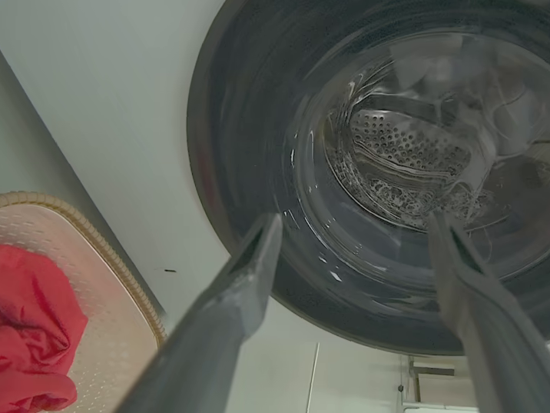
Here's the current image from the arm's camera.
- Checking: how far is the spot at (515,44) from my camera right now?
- approximately 26.5cm
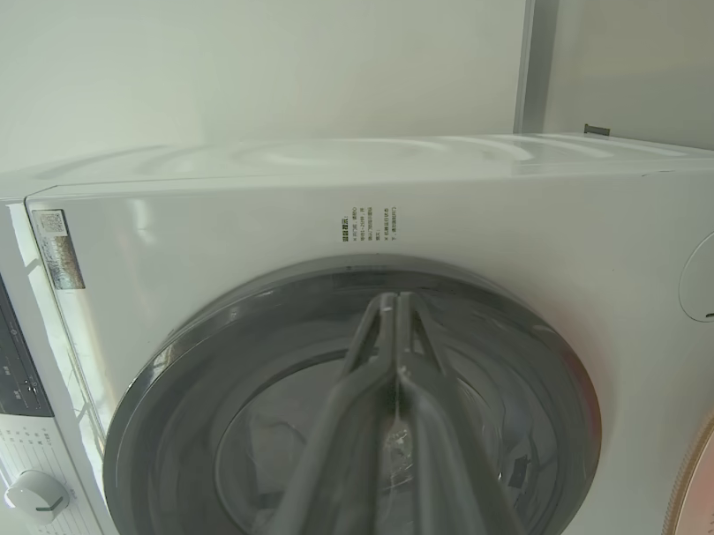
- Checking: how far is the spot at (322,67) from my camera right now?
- approximately 88.5cm
